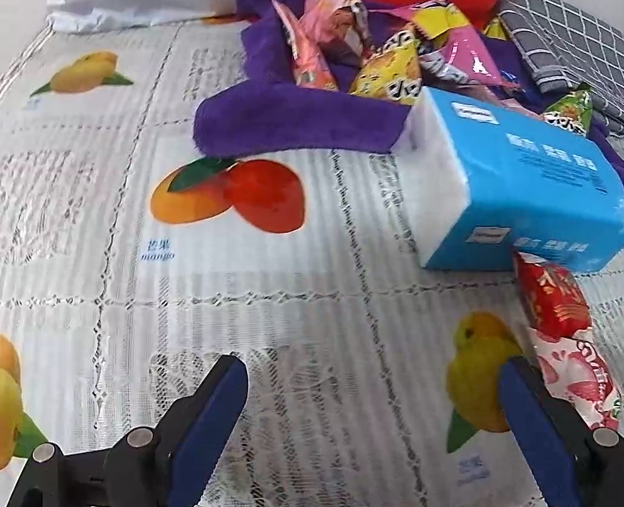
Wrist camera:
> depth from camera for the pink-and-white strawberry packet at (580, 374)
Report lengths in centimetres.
13.6 cm
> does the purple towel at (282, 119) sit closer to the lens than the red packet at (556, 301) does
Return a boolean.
false
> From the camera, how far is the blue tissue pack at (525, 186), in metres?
0.155 m
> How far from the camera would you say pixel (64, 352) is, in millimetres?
131 mm
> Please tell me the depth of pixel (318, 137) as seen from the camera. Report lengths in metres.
0.215 m
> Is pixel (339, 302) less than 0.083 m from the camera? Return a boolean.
false
